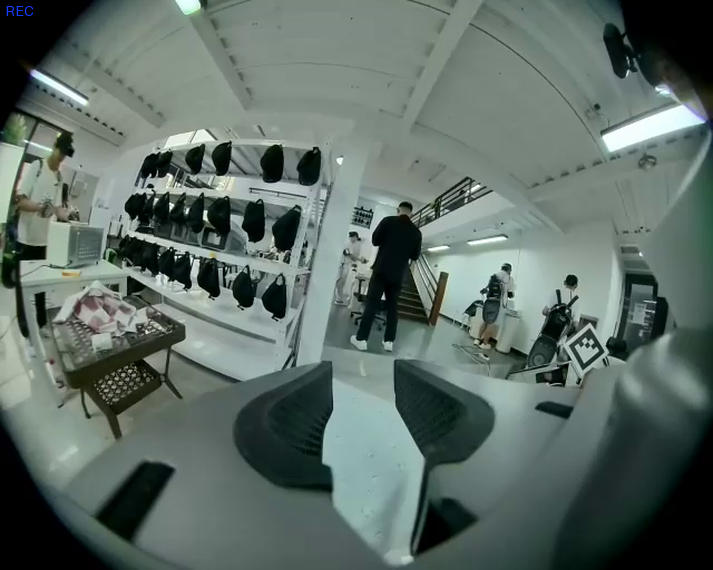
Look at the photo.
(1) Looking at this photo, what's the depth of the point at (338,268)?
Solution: 1.5 m.
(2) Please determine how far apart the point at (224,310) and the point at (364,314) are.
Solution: 1.3 m.
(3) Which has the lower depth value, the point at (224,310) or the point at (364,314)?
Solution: The point at (224,310).
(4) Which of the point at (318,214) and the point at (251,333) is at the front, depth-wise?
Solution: The point at (318,214).
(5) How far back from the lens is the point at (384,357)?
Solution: 1.7 m.
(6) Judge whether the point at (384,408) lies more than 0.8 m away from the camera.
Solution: No.
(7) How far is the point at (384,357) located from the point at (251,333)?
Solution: 1.5 m.
